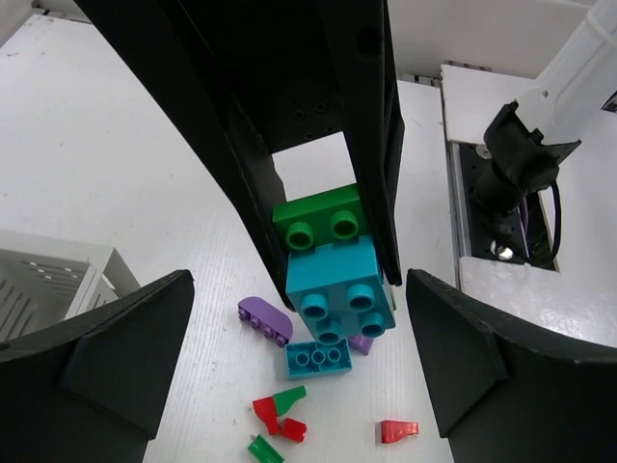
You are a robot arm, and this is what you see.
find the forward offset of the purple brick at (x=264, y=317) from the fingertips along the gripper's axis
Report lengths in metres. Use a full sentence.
For the fingertips to be even with the purple brick at (x=264, y=317), the arm must advance 0.093m.
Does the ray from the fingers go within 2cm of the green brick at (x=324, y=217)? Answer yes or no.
no
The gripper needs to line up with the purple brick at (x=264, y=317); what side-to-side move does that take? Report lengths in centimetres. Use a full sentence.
Taken left-right from the claw, the purple brick at (x=264, y=317) is located 4.0cm left.
